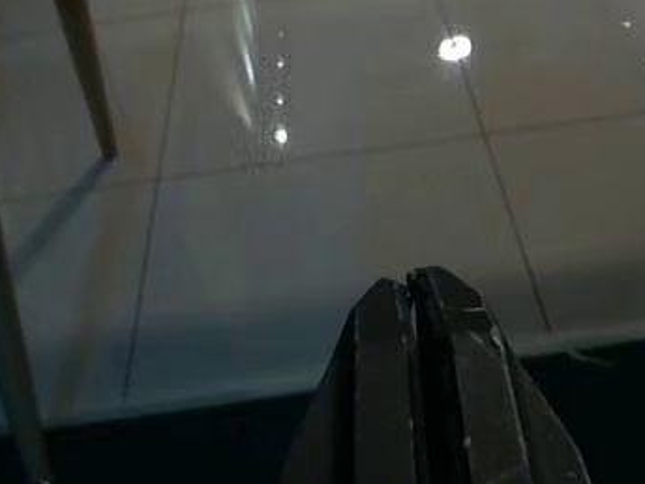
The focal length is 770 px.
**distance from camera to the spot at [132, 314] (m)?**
1.105 m

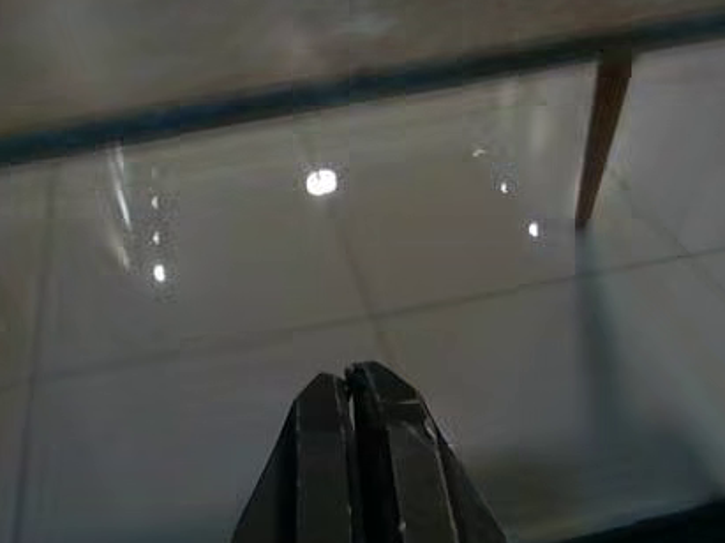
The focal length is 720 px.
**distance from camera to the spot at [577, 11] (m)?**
0.319 m

